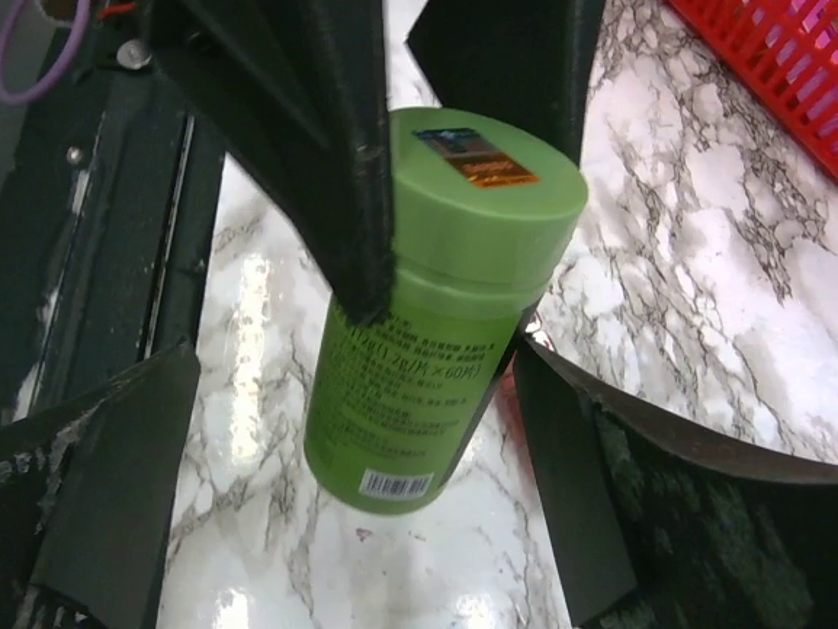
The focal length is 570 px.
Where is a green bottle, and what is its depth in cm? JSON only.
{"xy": [439, 326], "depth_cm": 11.9}
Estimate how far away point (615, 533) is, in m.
0.088
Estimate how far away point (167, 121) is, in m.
0.441
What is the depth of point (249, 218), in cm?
40.0
